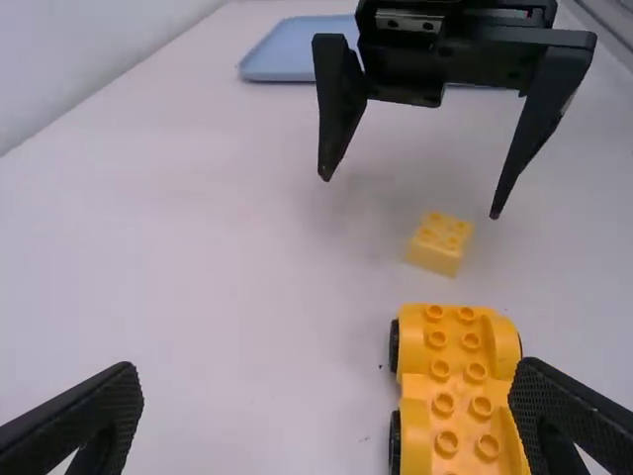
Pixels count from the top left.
Quick check: fingertips to the hollow yellow-orange plastic block at pixel (436, 247), along the approach axis, how far? -> 14.4 cm
what sideways move puts the gripper in line with the hollow yellow-orange plastic block at pixel (436, 247)? -> right: 6.9 cm
